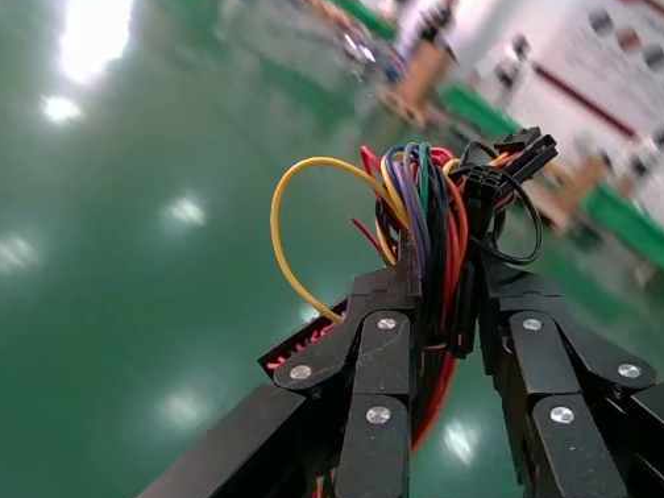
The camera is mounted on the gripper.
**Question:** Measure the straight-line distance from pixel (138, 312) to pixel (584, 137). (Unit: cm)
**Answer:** 715.7 centimeters

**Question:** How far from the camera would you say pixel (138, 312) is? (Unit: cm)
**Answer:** 199.8 centimeters

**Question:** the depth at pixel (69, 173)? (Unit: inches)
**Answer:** 94.4 inches

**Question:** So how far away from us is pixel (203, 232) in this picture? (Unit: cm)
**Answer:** 254.9 centimeters

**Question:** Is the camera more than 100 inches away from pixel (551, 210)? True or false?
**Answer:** true

